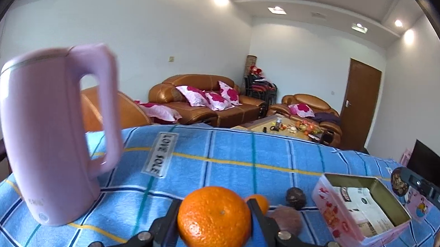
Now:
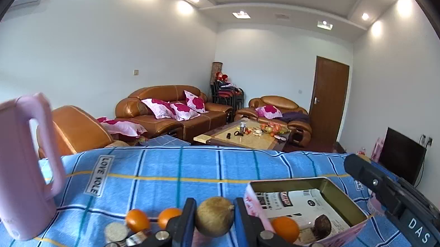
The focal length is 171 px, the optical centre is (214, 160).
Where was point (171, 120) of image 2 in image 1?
[205, 108]
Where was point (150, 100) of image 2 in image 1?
[185, 87]
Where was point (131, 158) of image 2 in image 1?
[198, 138]
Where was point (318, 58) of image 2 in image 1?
[351, 61]
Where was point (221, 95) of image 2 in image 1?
[255, 89]
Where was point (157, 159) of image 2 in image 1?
[228, 142]
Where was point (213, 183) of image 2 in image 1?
[286, 172]
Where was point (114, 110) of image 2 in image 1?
[147, 94]
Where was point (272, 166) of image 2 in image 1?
[334, 161]
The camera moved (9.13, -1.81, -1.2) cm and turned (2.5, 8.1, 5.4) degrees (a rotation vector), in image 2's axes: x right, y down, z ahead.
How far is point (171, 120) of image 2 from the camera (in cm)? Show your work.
Match in image 1: (205, 108)
Lens distortion: small
With the camera's turn undone = (205, 108) rotated by (-2.5, -8.1, -5.4) degrees = (176, 117)
Disparity in x = 176 - 171 = 5 px, too small to triangulate
Depth: about 200.7 cm
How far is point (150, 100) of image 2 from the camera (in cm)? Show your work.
Match in image 1: (185, 87)
Lens distortion: too large to triangulate
Depth: about 210.2 cm
